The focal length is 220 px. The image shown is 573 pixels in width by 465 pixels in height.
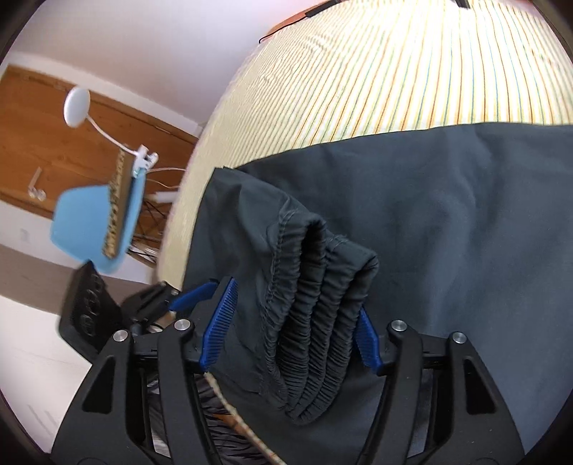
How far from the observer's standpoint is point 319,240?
99 millimetres

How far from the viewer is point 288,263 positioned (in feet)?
0.321

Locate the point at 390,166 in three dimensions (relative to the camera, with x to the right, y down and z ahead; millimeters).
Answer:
(60, -34, 116)

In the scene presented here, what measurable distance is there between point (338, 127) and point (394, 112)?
0.140ft

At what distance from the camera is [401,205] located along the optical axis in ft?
0.352

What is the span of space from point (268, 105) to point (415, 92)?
0.528 ft

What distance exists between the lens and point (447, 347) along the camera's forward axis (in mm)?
56

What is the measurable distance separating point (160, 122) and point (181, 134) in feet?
0.637

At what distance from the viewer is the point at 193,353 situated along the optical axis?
6.1 centimetres

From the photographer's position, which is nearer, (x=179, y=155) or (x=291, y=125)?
(x=291, y=125)

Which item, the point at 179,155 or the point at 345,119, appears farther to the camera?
the point at 179,155

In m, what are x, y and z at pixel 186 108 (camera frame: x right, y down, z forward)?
(-0.689, -0.799, 1.243)

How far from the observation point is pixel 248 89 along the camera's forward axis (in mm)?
277

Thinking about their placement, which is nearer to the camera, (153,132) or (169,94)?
(169,94)

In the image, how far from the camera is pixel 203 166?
30.5cm

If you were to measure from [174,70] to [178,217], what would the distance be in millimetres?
940

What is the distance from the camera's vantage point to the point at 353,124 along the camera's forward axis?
13.5 cm
